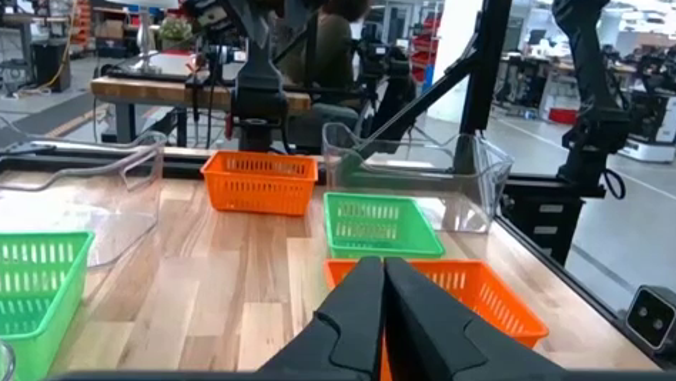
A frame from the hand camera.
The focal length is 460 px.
I want to know how far pixel [59, 173] is from the camera.
=> 0.679 m
Which one is more distant from the lens: pixel [662, 147] or pixel [47, 263]?
=> Pixel [662, 147]
How far away does pixel [171, 56] sit from the point where this was shot?
=> 2.043 m
Pixel [99, 358] is how far from the camera?
=> 0.346 m
How far does the camera sit from pixel [615, 318]?
=> 0.444 m
